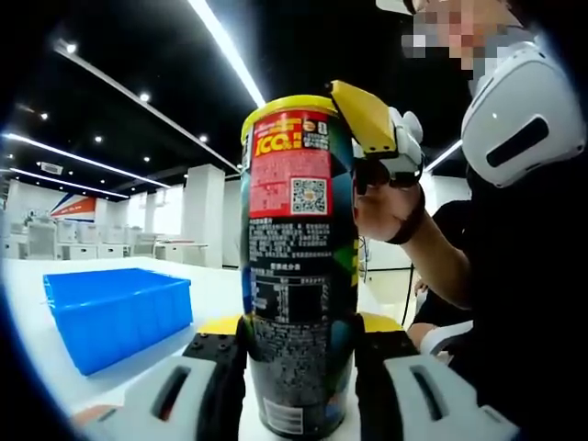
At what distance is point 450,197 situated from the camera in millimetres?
3953

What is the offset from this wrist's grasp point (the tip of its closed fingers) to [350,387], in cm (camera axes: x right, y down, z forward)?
(5.0, 10.4, 0.6)

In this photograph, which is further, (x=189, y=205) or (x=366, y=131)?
(x=189, y=205)

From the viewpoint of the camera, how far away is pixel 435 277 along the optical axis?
241mm

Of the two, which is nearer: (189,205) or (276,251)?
(276,251)

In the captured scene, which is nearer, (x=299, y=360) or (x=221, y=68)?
(x=299, y=360)

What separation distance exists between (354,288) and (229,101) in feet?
10.272

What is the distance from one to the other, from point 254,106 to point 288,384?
3195 millimetres

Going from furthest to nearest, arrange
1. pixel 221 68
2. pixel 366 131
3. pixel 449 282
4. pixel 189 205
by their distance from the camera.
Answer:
pixel 189 205, pixel 221 68, pixel 449 282, pixel 366 131

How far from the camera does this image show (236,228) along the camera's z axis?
16.316 feet

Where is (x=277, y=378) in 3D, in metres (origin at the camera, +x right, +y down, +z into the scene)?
(-0.012, 0.077, 0.073)

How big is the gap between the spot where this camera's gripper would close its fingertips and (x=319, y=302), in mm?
52

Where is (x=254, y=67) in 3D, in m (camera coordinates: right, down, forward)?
(-0.582, -1.947, 1.783)

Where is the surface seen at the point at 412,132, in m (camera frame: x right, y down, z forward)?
(0.130, -0.106, 0.180)

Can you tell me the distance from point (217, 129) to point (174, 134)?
91.9cm

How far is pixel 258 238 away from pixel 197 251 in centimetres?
392.1

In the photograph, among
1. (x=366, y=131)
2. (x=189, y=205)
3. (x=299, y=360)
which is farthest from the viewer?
(x=189, y=205)

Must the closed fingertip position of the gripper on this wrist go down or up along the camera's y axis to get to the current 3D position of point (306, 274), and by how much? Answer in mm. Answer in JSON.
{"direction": "up", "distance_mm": 30}

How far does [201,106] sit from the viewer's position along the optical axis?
2313 millimetres

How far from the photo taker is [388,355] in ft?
0.198

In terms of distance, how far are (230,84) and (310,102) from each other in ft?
9.252

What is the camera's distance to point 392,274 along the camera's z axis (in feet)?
12.595

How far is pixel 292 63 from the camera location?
1.780 meters

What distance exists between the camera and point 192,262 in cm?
324.8

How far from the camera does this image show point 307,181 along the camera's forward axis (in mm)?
80

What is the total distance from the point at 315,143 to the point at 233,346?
0.098 metres

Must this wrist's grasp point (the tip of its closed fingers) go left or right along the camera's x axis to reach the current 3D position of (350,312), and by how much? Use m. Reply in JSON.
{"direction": "right", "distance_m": 0.026}
